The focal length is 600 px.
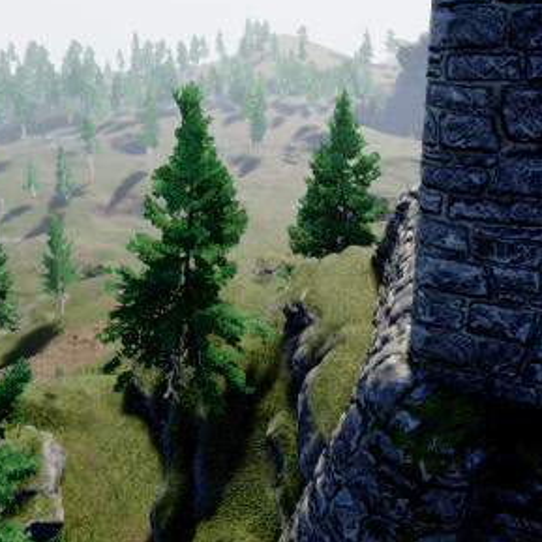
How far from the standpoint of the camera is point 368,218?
1341 inches

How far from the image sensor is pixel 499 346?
10.1 m

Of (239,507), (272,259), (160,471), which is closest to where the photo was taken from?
(239,507)

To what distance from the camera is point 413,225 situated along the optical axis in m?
16.6

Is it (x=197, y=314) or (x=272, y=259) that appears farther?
(x=272, y=259)

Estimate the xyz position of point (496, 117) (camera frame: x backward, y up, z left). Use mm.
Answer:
(-8628, 2203, -3087)

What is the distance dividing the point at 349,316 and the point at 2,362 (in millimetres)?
38536

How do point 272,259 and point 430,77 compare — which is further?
point 272,259

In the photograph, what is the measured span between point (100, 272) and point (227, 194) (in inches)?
2238

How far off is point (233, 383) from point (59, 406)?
8326mm

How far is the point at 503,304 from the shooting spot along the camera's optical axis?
9832 mm

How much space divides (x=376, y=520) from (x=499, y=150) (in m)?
6.18

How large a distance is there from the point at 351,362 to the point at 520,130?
853cm

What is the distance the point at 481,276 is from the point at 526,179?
1643 mm

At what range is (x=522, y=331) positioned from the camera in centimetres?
992

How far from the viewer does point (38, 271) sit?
74021 millimetres

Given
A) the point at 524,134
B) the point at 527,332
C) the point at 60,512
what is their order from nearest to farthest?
the point at 524,134
the point at 527,332
the point at 60,512

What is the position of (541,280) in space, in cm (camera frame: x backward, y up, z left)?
(-950, -2, -381)

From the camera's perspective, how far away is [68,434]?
72.1ft

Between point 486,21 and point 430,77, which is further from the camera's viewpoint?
point 430,77

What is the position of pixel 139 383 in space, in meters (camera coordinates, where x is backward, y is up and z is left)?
(-23.46, -4.08, 5.10)

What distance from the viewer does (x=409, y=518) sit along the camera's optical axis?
1071 cm

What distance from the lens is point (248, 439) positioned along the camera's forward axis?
17.3 metres
